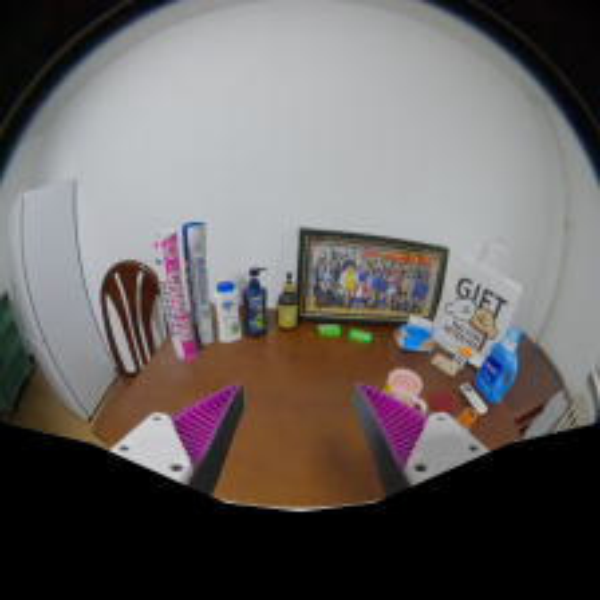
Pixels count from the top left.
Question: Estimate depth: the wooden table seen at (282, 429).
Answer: 49 centimeters

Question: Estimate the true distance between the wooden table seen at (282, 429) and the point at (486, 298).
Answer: 77 centimeters

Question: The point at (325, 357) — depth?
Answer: 74 centimeters

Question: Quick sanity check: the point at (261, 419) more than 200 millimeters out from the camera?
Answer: yes

